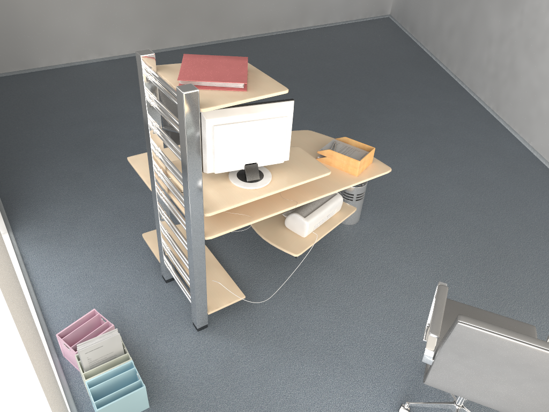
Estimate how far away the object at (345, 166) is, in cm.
318.9
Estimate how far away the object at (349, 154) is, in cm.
315.5
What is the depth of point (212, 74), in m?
2.266
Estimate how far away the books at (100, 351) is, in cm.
254.6
